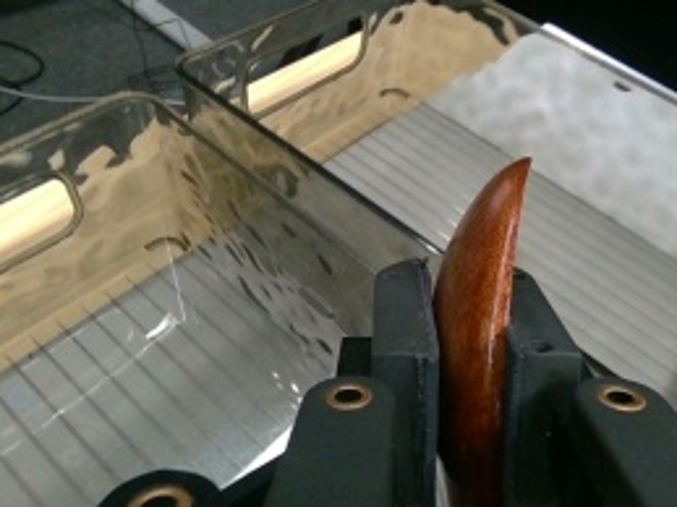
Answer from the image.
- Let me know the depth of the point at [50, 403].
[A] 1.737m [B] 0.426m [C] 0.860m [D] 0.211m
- D
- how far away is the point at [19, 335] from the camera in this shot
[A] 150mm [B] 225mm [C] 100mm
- B
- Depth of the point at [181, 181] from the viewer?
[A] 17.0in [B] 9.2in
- B
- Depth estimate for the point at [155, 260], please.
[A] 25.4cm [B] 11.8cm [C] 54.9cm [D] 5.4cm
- A
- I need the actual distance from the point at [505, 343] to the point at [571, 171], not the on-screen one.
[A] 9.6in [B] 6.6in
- A
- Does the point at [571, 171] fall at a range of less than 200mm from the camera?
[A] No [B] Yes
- A
